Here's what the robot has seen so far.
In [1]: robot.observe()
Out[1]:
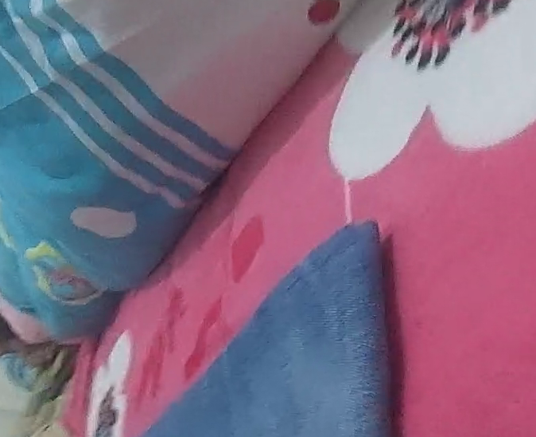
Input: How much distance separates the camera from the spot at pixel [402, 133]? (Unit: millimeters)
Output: 264
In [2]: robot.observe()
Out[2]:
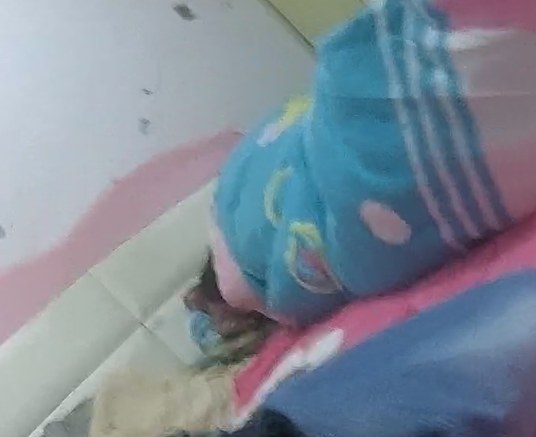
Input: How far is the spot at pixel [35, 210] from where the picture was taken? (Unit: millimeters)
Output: 1544
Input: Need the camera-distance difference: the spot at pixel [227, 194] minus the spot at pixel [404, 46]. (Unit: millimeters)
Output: 672
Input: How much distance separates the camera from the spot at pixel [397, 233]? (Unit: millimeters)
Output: 609
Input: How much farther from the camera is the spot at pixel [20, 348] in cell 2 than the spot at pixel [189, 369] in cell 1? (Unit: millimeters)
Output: 840
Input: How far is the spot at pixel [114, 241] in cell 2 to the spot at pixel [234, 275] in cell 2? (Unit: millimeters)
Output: 550
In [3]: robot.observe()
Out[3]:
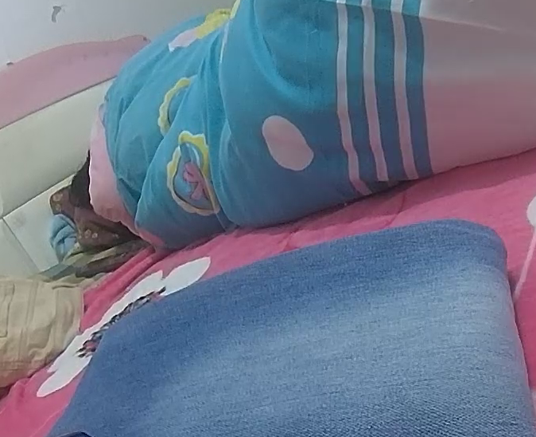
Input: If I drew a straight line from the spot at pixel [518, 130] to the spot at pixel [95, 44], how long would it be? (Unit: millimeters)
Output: 1494
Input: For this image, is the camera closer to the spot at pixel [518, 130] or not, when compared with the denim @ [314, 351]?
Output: Nope.
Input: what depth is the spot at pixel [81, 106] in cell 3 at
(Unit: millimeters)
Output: 1511
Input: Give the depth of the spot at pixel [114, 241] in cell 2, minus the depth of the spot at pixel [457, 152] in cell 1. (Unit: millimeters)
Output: 1337
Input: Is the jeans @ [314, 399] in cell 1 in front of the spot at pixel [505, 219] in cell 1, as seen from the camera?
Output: Nope.
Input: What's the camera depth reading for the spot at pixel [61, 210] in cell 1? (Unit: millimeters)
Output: 491
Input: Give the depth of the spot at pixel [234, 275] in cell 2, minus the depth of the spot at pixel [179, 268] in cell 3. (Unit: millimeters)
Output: 381
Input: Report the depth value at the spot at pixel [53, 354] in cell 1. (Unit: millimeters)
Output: 1132
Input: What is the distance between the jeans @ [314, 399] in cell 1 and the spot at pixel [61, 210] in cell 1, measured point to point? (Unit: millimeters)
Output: 355
